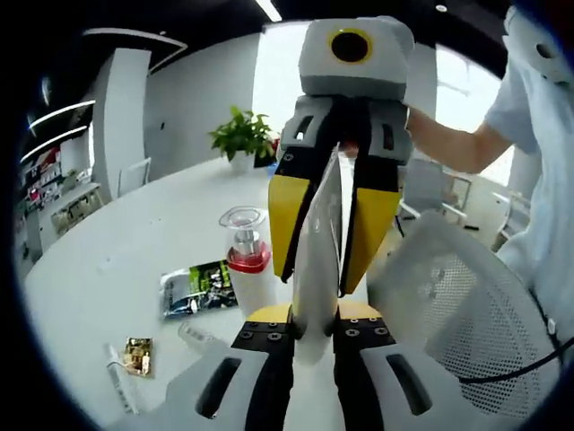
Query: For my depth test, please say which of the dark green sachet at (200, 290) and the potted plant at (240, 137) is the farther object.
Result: The potted plant
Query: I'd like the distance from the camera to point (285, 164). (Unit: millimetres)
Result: 95 millimetres
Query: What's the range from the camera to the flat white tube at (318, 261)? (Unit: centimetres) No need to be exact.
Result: 7 centimetres
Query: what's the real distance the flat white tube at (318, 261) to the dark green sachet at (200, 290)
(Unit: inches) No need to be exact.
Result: 11 inches
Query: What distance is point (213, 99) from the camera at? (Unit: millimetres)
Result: 1931 millimetres
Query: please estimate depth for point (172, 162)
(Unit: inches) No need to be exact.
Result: 90 inches
